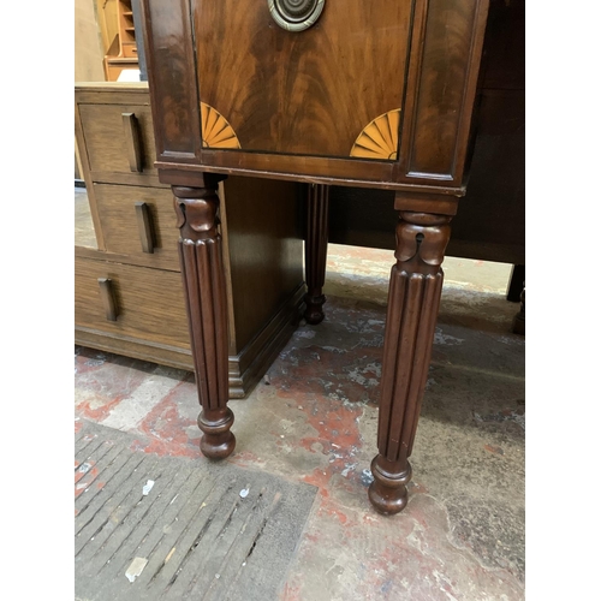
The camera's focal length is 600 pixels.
How much distance separates the camera from the drawer front at pixel (x=131, y=302)? -> 1.209 meters
Am I right that the wooden furniture leg at pixel (x=408, y=351) is closer to the camera than the wooden drawer handle at pixel (x=132, y=141), or not? Answer yes or no. -> Yes
If I drew a straight line from the turned bun foot at pixel (x=388, y=488) to the drawer front at pixel (x=131, y=302), how long would it be? -> 0.625 meters
Between point (x=313, y=426) and point (x=185, y=504), which is nearer the lens? -> Point (x=185, y=504)
Need the farther of the turned bun foot at pixel (x=388, y=488) and point (x=112, y=432) from the camera. -> Point (x=112, y=432)
distance camera point (x=362, y=394) -> 1.211 meters
